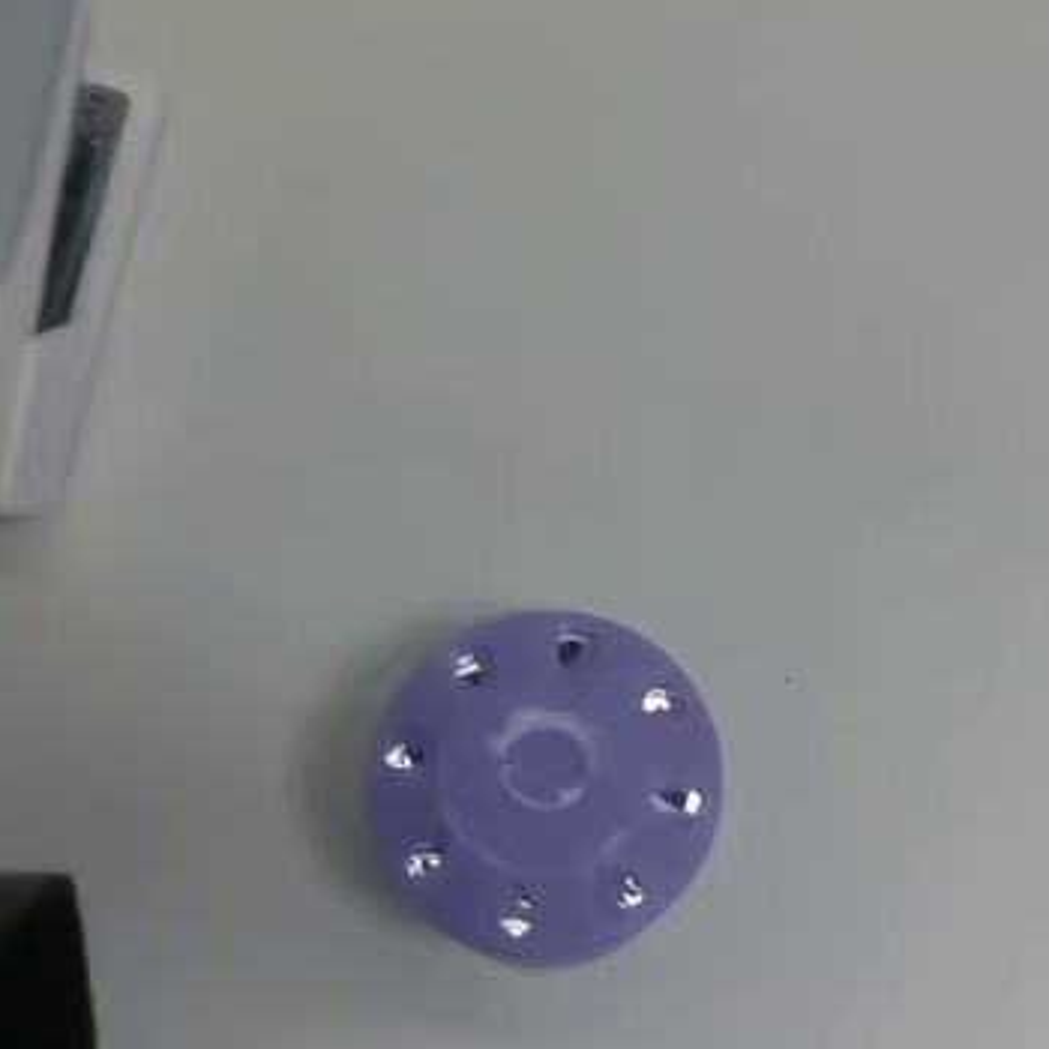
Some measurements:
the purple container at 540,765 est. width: 7.4 cm
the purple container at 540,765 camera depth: 38.4 cm
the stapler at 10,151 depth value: 42.1 cm
